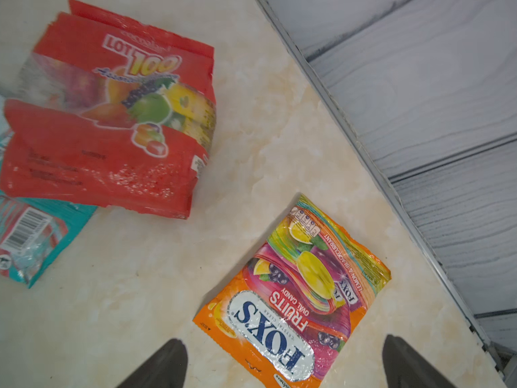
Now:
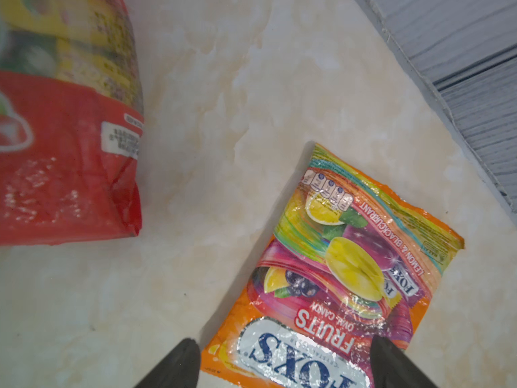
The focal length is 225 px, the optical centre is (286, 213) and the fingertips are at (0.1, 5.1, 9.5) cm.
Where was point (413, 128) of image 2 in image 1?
[366, 199]
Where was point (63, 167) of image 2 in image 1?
[173, 170]
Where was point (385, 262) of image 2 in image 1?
[336, 276]
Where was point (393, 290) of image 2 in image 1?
[340, 296]
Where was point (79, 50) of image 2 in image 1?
[194, 123]
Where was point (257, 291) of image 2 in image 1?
[249, 272]
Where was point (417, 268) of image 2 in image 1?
[358, 285]
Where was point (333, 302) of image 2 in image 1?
[297, 291]
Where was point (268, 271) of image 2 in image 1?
[258, 261]
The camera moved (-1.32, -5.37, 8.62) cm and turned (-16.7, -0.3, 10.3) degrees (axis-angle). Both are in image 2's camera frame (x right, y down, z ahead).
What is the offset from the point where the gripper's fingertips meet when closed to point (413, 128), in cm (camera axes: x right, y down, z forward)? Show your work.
Same point in image 1: (366, 199)
Lens distortion: small
Corrected for the turn = (366, 199) rotated by (16.7, 0.3, -10.3) degrees = (363, 114)
Disparity in x = 363 - 413 = -50 px
Pixels from centre = 363 - 286 = 77 px
Depth = (focal length * move right - pixels from centre * move ahead) / disparity = (225 * (-1.32) - 77 * 8.62) / (-50) = (-297 - 663.74) / (-50) = -960.74 / (-50) = 19.2 cm
Right of the camera ~ 10.9 cm
Down from the camera ~ -6.8 cm
From the fingertips = (right, down, depth) - fingertips = (10.9, -6.8, 19.2) - (0.1, 5.1, 9.5) = (10.8, -11.9, 9.7) cm
If I closed now, would that point be between the fingertips? no
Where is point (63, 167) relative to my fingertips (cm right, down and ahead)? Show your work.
Same point in image 1: (173, 170)
Lens distortion: small
Corrected for the turn = (173, 170) rotated by (16.7, 0.3, -10.3) degrees = (152, 120)
Disparity in x = 152 - 63 = 89 px
Pixels from centre = 152 - 286 = -134 px
Depth = (focal length * move right - pixels from centre * move ahead) / disparity = (225 * (-1.32) - (-134) * 8.62) / 89 = (-297 - (-1155.08)) / 89 = 858.08 / 89 = 9.6 cm
Right of the camera = (x - centre x) * depth / focal length = (63 - 286) * 9.6 / 225 = -9.5 cm
Down from the camera = (y - centre y) * depth / focal length = (167 - 213) * 9.6 / 225 = -2.0 cm
From the fingertips = (right, down, depth) - fingertips = (-9.5, -2.0, 9.6) - (0.1, 5.1, 9.5) = (-9.6, -7.1, 0.1) cm
If I closed now, would that point be between the fingertips? no
